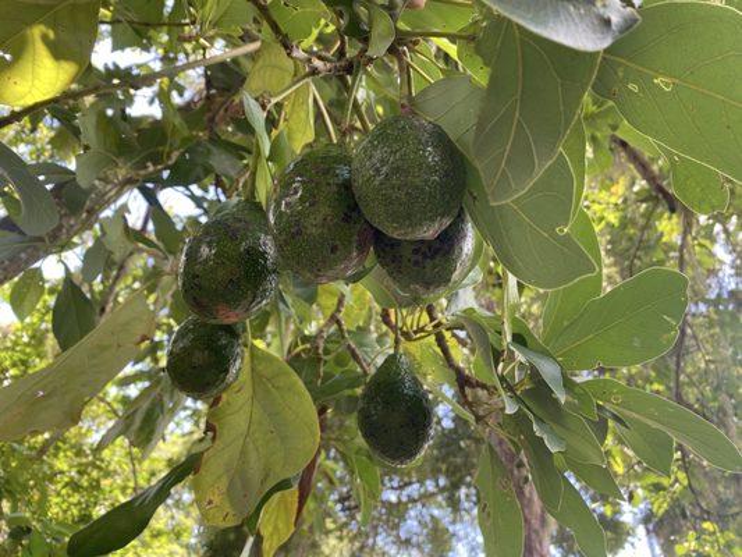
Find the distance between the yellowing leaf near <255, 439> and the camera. 91.5 centimetres
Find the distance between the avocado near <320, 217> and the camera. 76.1 centimetres
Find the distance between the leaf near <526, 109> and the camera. 65.8 centimetres
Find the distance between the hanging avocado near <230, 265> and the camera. 80.8 centimetres
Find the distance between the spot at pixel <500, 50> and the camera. 66.9 centimetres
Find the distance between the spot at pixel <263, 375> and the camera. 95.5 centimetres
